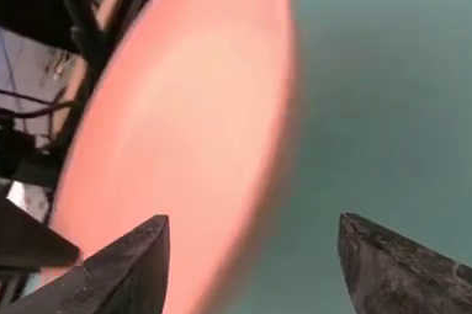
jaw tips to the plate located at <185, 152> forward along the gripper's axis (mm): 81
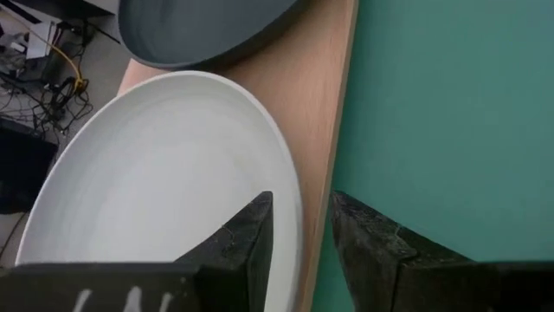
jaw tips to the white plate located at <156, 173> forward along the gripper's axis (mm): 83
